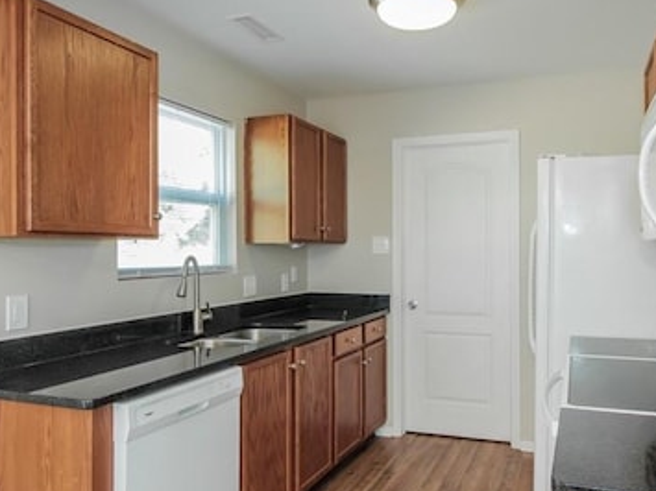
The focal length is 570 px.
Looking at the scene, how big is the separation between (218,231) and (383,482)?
171 centimetres

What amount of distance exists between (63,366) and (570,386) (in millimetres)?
1768

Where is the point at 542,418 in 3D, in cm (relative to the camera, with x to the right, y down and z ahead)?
(104, 84, 271)

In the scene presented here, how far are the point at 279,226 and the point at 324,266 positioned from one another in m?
0.86

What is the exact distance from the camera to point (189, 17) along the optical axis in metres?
2.78

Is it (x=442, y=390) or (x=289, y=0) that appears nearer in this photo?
(x=289, y=0)

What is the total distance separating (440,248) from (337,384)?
126cm

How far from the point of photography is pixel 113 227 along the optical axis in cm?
221

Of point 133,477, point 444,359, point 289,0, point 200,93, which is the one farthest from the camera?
point 444,359

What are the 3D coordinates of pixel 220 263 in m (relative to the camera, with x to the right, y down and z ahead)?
(-0.60, 0.10, 3.39)

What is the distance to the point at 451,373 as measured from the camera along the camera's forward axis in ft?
12.9

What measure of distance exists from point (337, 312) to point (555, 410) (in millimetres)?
1782

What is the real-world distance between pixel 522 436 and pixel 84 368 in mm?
2712

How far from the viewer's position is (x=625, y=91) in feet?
11.1

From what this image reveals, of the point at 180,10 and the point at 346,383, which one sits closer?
the point at 180,10

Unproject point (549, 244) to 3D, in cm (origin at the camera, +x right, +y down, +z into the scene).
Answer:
(107, 0, 266)

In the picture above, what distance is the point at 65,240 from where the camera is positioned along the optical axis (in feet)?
7.81

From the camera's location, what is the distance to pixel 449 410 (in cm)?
393

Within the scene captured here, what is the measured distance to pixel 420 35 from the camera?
9.67 feet

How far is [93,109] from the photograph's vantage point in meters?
2.12

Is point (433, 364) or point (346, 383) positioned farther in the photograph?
point (433, 364)

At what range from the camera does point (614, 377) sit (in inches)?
72.6

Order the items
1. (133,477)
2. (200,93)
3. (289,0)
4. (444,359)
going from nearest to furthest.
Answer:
(133,477) → (289,0) → (200,93) → (444,359)
